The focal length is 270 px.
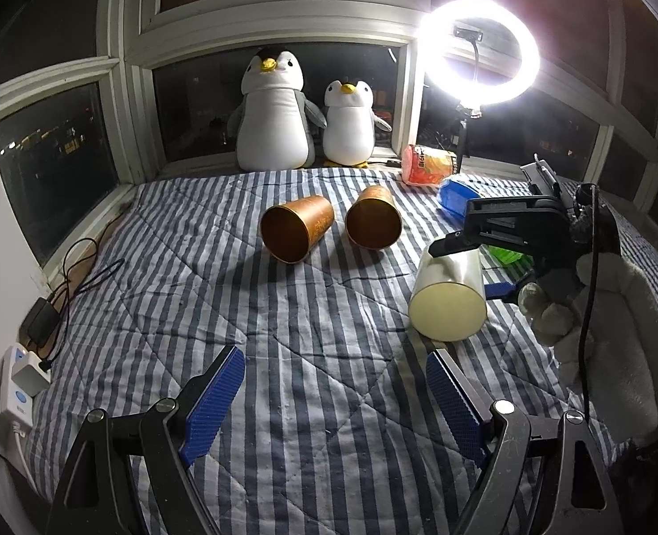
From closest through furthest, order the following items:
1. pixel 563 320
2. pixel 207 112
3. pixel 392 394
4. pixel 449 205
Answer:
pixel 563 320, pixel 392 394, pixel 449 205, pixel 207 112

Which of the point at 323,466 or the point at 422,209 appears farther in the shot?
the point at 422,209

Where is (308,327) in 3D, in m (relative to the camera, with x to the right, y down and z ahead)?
(-0.020, 0.058, 0.261)

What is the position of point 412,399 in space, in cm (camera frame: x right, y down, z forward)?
(7.0, 11.1, 20.2)

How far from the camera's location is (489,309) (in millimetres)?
278

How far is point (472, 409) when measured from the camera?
71 mm

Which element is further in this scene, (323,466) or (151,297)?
(151,297)

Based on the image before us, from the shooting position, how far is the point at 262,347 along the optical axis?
0.793ft

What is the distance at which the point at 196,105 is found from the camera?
0.554 metres

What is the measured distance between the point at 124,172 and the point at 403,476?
2.699 ft

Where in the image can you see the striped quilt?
(289, 327)

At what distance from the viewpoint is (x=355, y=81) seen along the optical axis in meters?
0.482

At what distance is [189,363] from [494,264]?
399 mm

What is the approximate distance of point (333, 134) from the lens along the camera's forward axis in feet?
1.806

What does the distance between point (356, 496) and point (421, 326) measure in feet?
0.532

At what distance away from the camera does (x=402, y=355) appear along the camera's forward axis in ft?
0.777

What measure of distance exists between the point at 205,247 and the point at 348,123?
1.289 feet

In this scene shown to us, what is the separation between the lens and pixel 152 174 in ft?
1.993

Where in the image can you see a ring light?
(481, 51)
